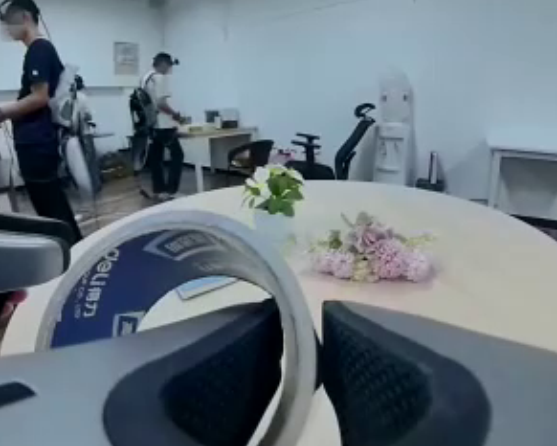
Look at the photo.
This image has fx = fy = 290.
Determine whether the blue core at 113,297 or pixel 259,136 is closer to the camera.
Answer:
blue core at 113,297
Say how far pixel 450,18 is from the blue core at 113,297. [m] No need to be exact.
Answer:
3.1
How far does the camera sit from pixel 115,209 (m)? No need to be exact.
Answer:
3.0
What's the range from the camera to pixel 288,83 (m)? No need to be exact.
Answer:
3.2
